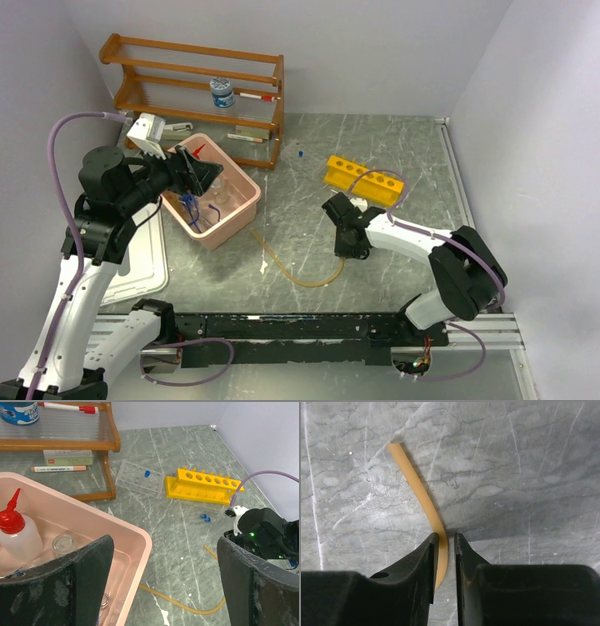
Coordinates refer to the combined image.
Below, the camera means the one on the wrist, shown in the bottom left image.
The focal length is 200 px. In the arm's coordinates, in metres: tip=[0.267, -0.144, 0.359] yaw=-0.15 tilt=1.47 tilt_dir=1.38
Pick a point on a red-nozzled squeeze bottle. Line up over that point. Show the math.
Red-nozzled squeeze bottle: at (15, 537)
Spot straight below the gripper: (110, 605)
Offset right in the image: about -0.177 m
Offset up in the image: about 0.077 m
Image right, in the arm's axes = (cos(yaw), sin(yaw)) = (cos(-0.15), sin(-0.15)) = (0.989, -0.149)
Image up, in the arm's axes = (-sin(yaw), cos(yaw)) = (0.149, 0.989)
Move = offset right * image right + offset up * image up = -0.177 * (0.989, -0.149) + 0.077 * (0.149, 0.989) = (-0.164, 0.103) m
Goal = tip + move = (0.267, -0.144) + (-0.164, 0.103) = (0.103, -0.041) m
Length of the move = sqrt((-0.164)^2 + 0.103^2) = 0.194 m
Lined up already (within 0.02 m)? 0.194 >= 0.02, so no
